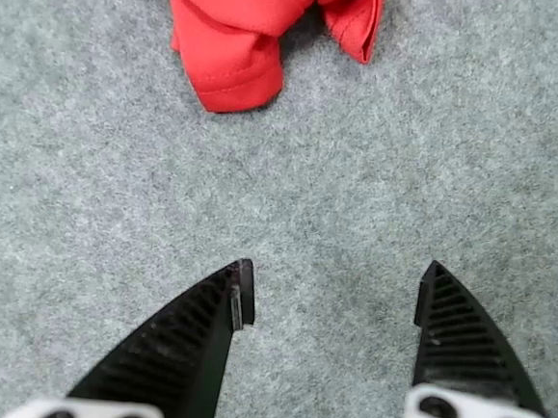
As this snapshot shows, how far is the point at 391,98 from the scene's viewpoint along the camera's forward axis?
186mm

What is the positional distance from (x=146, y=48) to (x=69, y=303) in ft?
0.392

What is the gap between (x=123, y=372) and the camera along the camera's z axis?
0.086 meters

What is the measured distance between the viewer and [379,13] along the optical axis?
15.8 cm

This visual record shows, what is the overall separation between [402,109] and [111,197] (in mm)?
132

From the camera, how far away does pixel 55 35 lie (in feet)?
0.601

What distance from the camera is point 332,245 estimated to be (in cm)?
19.5

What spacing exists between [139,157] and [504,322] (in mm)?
177

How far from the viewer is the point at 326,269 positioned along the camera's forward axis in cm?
19.7

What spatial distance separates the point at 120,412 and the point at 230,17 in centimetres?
13.1

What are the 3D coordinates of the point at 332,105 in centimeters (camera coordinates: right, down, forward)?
(2.3, -4.4, 18.6)

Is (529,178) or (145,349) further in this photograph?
(529,178)

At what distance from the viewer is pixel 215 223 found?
194 millimetres

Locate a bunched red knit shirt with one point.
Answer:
(244,32)

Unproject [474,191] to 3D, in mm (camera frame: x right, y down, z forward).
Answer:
(84, -8, 192)

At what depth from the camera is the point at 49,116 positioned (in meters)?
0.188

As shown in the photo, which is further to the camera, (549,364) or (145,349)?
(549,364)
